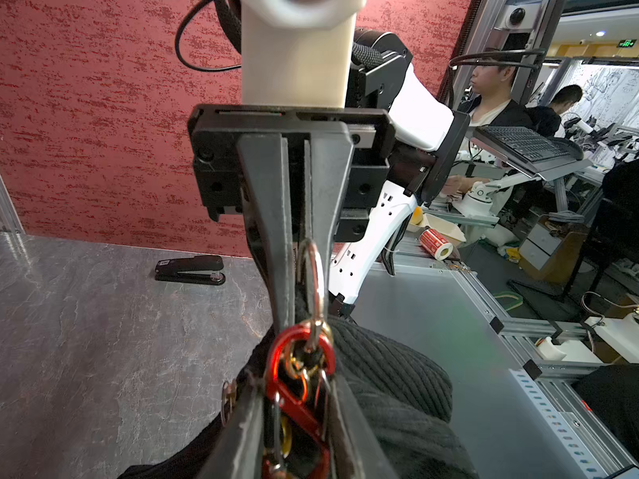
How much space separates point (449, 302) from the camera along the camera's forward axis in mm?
760

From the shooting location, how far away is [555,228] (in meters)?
2.53

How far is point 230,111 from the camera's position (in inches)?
4.90

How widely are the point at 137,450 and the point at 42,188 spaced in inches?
24.99

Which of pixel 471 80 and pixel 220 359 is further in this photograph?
pixel 471 80

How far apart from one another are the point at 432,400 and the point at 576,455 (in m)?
0.62

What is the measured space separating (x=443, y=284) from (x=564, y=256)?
7.710ft

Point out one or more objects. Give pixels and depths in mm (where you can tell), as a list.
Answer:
- red clip (295, 403): 82 mm
- black stapler (190, 268): 594 mm
- silver ring (316, 269)

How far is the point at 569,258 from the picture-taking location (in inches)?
96.89

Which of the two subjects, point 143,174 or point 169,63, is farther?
point 143,174

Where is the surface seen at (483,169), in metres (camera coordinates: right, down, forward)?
(0.418, -0.169, 0.737)

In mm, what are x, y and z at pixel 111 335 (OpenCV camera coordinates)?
(-380, 163, 458)

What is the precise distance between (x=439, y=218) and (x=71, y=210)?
3.961ft

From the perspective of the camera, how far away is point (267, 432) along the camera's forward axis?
0.08 metres

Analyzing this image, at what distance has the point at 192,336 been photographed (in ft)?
1.62

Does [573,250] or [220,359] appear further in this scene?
[573,250]

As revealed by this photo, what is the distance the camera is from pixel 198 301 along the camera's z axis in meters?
0.57

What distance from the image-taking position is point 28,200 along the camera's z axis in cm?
60.9
